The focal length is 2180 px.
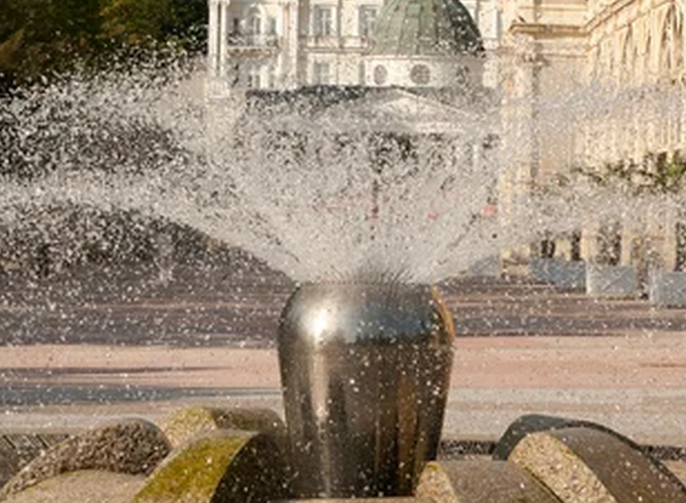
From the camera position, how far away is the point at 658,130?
6522cm

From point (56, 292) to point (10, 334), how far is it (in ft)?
61.1

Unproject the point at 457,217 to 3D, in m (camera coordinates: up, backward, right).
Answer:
(0.17, -10.85, 0.57)

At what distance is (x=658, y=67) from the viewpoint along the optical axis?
6540 cm

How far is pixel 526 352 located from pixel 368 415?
19.5 meters

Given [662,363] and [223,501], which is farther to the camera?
[662,363]

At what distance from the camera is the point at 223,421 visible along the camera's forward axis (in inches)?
384

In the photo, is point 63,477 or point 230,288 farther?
point 230,288

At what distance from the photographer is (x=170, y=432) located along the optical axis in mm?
9986

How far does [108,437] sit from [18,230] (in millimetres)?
60643

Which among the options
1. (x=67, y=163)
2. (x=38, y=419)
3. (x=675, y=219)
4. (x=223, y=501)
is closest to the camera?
(x=223, y=501)

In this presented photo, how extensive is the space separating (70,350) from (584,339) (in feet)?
27.5

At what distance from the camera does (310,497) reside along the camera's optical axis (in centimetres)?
938

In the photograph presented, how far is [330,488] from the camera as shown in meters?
9.35

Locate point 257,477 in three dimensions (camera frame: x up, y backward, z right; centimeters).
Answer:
(-90, -866, -34)

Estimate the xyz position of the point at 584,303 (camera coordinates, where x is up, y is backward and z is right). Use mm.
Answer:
(-1139, -47387, 5258)

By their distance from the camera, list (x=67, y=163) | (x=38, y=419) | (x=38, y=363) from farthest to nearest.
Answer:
(x=67, y=163)
(x=38, y=363)
(x=38, y=419)

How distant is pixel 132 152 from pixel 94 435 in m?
60.1

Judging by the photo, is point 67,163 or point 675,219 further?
point 67,163

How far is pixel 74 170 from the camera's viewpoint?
222ft

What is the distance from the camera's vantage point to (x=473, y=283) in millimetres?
63216

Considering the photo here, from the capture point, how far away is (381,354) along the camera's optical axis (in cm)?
906

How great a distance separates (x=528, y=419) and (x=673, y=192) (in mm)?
44145
